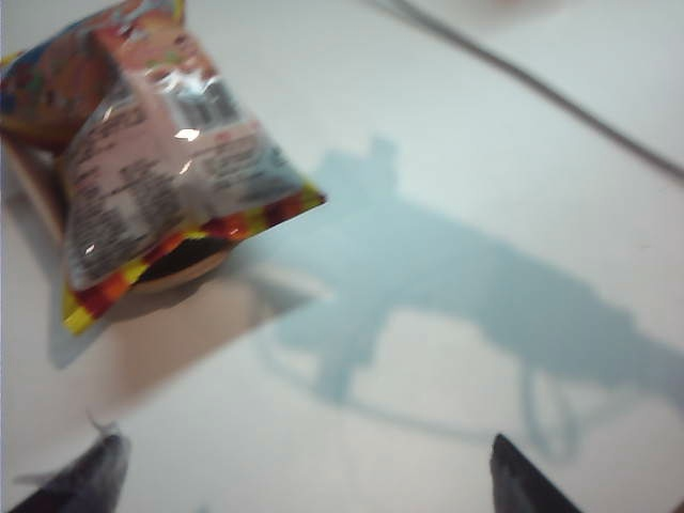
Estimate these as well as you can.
Q: What's the camera depth reading for the spot at pixel [418, 387]?
A: about 12.2 inches
Q: Who's farther from the camera here, the spot at pixel [216, 339] or the spot at pixel [369, 41]?
A: the spot at pixel [369, 41]
Q: The spot at pixel [218, 17] from the spot at pixel [232, 480], distance?
A: about 14.4 inches
Q: Depth to the spot at pixel [376, 188], please.
A: about 14.7 inches
Q: Depth estimate for the spot at pixel [218, 17], please.
A: about 16.5 inches
Q: Give me the range from the camera to the spot at pixel [201, 370].
A: about 11.5 inches
Q: Please compute the straight-line distance between the spot at pixel [369, 41] and the spot at pixel [376, 188].
A: about 6.3 inches
